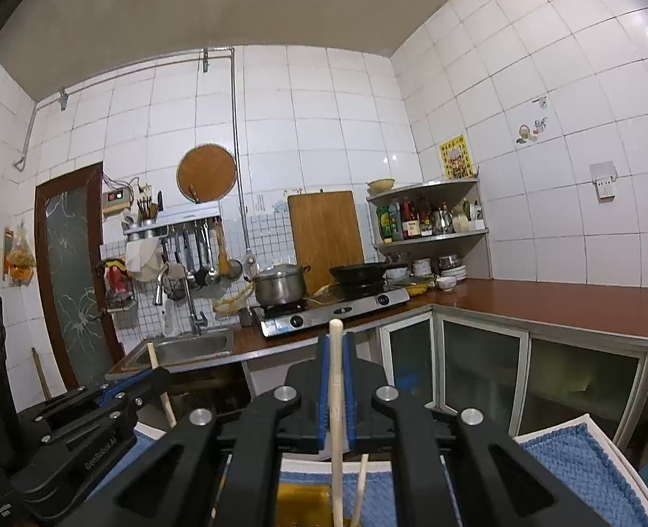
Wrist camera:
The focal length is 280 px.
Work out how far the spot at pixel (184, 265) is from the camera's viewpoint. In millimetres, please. 1394
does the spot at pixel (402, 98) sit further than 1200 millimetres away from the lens yes
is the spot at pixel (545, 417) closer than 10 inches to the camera no
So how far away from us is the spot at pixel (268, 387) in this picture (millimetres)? 1044
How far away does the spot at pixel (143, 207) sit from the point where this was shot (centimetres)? 128.4
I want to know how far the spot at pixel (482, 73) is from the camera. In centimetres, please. 117.5
